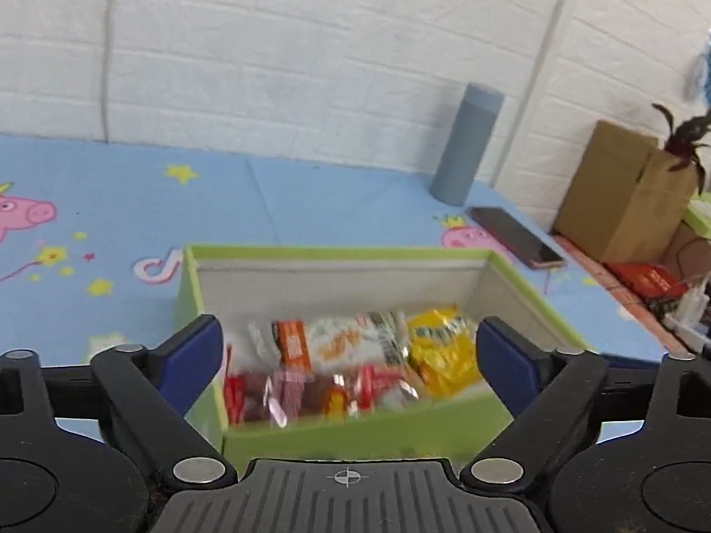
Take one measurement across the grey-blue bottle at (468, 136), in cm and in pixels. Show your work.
Actual size ≈ 18.8 cm
Edges: (444, 202), (487, 87)
Size in pixels = √((487 − 444)² + (202 − 87)²) = 123 px
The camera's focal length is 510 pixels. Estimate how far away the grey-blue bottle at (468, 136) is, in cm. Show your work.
Distance from the camera = focal length × actual size / size in pixels = 510 × 18.8 / 123 = 78.0 cm
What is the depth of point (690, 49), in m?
0.955
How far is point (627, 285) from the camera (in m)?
0.873
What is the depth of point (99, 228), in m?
0.469
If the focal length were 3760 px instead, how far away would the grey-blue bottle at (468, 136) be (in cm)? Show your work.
Distance from the camera = focal length × actual size / size in pixels = 3760 × 18.8 / 123 = 574.7 cm
